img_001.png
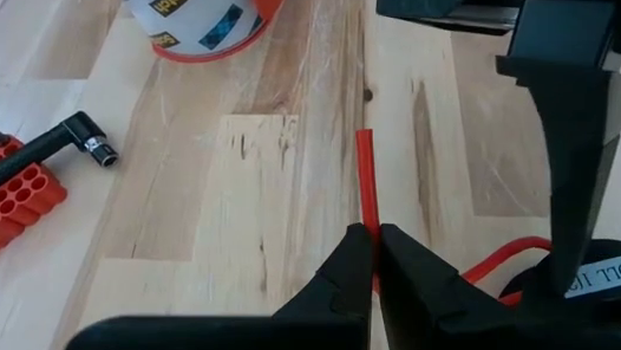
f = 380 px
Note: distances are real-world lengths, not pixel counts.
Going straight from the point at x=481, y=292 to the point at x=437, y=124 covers 15 cm.
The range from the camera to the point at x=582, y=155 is 11 cm.
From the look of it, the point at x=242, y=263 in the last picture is 18 cm from the camera.
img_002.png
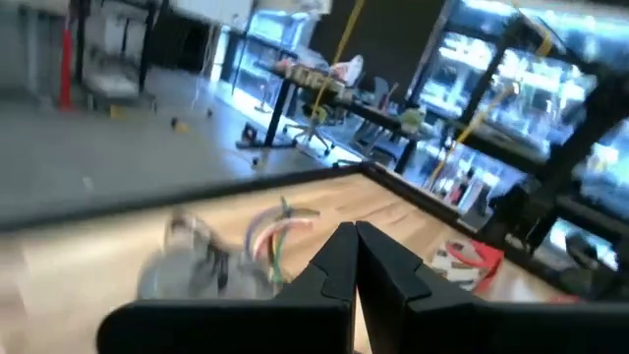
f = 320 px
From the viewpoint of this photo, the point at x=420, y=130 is 218 cm away.
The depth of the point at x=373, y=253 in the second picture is 8 cm.
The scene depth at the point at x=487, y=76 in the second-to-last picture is 21 cm.
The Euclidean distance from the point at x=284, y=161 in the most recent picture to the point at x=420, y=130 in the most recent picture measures 153 cm.
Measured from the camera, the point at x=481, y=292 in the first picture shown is 6 cm away.
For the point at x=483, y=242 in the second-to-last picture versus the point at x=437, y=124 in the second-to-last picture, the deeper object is the point at x=437, y=124 in the second-to-last picture.
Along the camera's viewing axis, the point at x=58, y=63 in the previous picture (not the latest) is 25 cm out.
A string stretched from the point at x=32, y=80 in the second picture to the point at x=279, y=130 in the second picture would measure 236 cm.
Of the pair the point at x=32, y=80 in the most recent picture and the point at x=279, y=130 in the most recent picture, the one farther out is the point at x=279, y=130 in the most recent picture.
